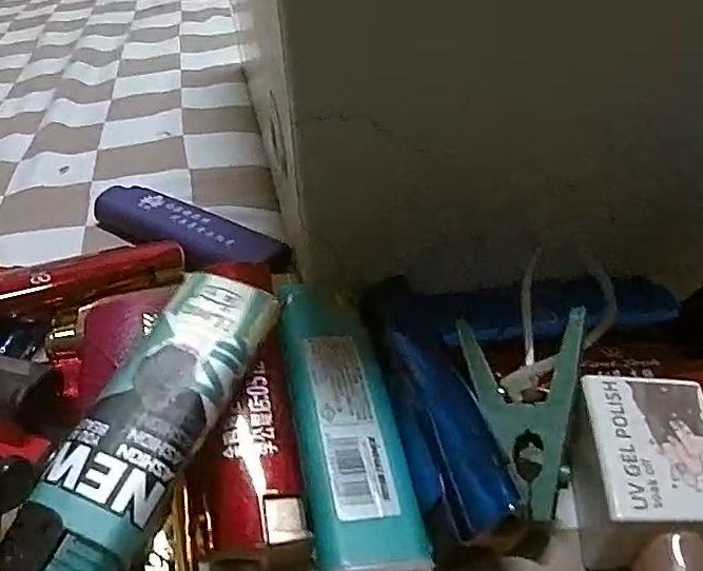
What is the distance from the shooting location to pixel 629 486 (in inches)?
4.43

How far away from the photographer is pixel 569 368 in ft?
0.446

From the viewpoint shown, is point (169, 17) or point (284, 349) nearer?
point (284, 349)

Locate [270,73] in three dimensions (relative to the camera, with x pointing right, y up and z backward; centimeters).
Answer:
(-2.0, 5.8, -16.7)

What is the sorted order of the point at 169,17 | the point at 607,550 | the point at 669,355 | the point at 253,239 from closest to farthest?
the point at 607,550
the point at 669,355
the point at 253,239
the point at 169,17

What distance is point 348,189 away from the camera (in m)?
0.155

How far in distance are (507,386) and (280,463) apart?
0.051m

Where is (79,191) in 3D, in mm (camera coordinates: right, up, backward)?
(-106, 43, -244)

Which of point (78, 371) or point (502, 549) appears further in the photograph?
point (78, 371)

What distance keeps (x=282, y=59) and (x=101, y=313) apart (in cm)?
7.3

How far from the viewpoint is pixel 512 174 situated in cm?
16.0

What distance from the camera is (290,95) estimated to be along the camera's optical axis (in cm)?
13.8

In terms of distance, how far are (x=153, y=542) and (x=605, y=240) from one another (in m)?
0.144

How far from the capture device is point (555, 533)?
12.3 cm

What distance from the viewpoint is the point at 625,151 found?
160 millimetres

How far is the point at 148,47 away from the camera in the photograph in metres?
0.414

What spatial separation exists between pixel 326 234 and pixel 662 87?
96 millimetres

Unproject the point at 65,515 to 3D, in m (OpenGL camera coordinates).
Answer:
(-0.048, -0.037, -0.096)

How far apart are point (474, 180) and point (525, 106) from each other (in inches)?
0.91

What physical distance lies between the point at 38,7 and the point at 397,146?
0.579 meters

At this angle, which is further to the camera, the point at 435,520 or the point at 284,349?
the point at 284,349

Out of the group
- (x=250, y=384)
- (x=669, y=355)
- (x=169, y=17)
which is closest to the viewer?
(x=250, y=384)

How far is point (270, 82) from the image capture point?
0.571 ft
